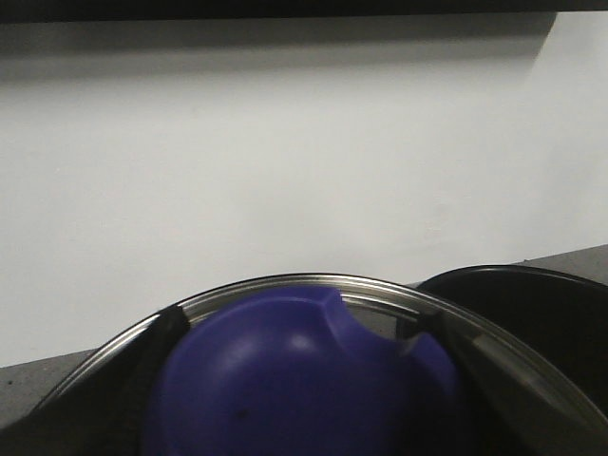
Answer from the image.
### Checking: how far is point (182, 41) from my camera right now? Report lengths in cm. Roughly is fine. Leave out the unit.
35

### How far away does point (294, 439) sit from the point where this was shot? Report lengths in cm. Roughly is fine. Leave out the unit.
9

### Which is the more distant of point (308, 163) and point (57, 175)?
point (308, 163)

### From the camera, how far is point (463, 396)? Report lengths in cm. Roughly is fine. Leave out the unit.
8

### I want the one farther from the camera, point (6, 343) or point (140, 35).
point (6, 343)

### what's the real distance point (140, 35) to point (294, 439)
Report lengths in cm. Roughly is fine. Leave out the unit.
33

